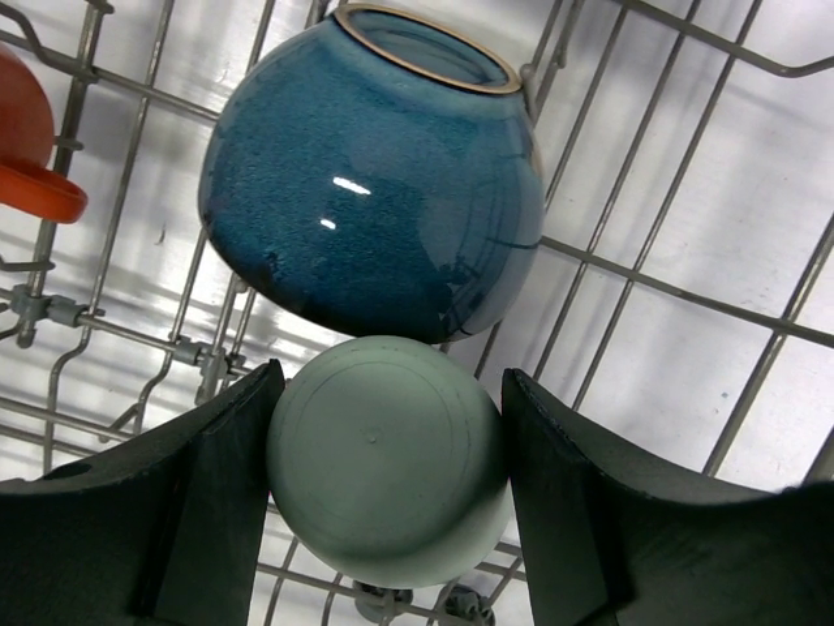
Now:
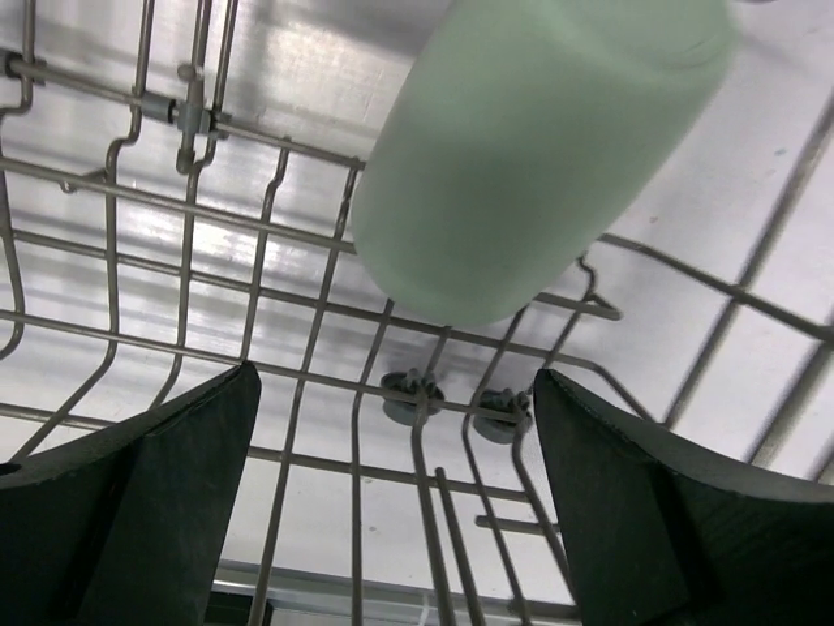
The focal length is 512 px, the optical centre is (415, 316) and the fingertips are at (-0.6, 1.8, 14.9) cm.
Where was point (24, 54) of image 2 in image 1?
[90, 306]
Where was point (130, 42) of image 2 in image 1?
[175, 284]
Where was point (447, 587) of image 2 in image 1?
out of view
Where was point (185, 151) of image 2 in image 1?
[203, 393]
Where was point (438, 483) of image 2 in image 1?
out of view
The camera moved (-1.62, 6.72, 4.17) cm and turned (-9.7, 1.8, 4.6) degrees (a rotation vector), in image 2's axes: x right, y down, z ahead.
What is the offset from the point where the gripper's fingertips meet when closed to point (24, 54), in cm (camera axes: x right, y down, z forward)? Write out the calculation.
In image 1: (90, 306)
Lens distortion: small
Corrected for the turn = (90, 306) rotated by (9.7, -1.8, -4.6) degrees = (59, 245)
Disparity in y = 245 - 54 = 191 px
Pixels from centre = 245 - 316 = -71 px
Depth = (focal length * move down - pixels from centre * move ahead) / disparity = (512 * 6.72 - (-71) * 4.17) / 191 = (3440.64 - (-296.07)) / 191 = 3736.71 / 191 = 19.6 cm
Right of the camera: about -15.2 cm
Down from the camera: about -10.2 cm
Offset = (right, down, depth) - fingertips = (-15.2, -10.2, 19.6) - (-0.6, 1.8, 14.9) = (-14.6, -12.0, 4.7) cm
Would closing now pinch that exact spot? no
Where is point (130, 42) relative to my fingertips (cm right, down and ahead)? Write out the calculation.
In image 1: (175, 284)
Lens distortion: small
Corrected for the turn = (175, 284) rotated by (9.7, -1.8, -4.6) degrees = (144, 215)
Disparity in y = 215 - 42 = 173 px
Pixels from centre = 215 - 316 = -101 px
Depth = (focal length * move down - pixels from centre * move ahead) / disparity = (512 * 6.72 - (-101) * 4.17) / 173 = (3440.64 - (-421.17)) / 173 = 3861.81 / 173 = 22.3 cm
Right of the camera: about -12.6 cm
Down from the camera: about -12.1 cm
Offset = (right, down, depth) - fingertips = (-12.6, -12.1, 22.3) - (-0.6, 1.8, 14.9) = (-12.0, -13.9, 7.4) cm
Would closing now pinch that exact spot? no
